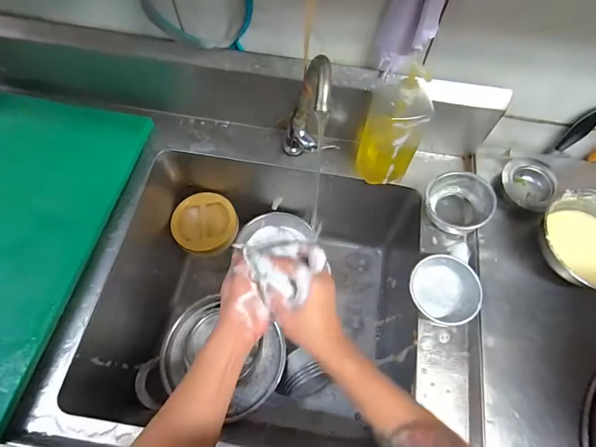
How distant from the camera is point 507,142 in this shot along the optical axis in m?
0.688

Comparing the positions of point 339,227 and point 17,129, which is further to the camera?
point 339,227

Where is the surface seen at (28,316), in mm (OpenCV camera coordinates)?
(-392, 136, 542)

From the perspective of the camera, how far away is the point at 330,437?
0.776 m

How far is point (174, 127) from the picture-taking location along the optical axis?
0.721 metres

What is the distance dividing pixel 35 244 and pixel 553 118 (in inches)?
35.96

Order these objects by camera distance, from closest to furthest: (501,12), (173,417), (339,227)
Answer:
1. (173,417)
2. (501,12)
3. (339,227)

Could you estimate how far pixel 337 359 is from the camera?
0.397 metres

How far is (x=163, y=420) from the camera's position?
0.351 meters

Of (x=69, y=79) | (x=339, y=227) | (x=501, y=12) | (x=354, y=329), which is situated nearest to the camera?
(x=501, y=12)

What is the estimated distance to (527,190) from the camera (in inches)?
25.43

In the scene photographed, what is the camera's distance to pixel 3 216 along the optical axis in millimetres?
633

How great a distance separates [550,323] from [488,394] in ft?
0.506

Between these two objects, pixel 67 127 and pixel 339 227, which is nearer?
pixel 67 127

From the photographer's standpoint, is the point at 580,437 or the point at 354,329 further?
the point at 354,329

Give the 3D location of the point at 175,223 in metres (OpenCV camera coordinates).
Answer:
(-0.266, 0.000, 0.794)

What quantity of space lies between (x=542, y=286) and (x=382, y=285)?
1.194 feet

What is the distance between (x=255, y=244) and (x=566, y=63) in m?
0.587

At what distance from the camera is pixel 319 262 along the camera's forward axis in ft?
1.488

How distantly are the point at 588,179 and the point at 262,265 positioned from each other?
69.7cm

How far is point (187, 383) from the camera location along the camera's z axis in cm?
38.0

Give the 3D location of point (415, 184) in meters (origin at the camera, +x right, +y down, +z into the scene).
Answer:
(0.222, -0.075, 0.675)

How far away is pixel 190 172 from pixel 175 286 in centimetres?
28.1
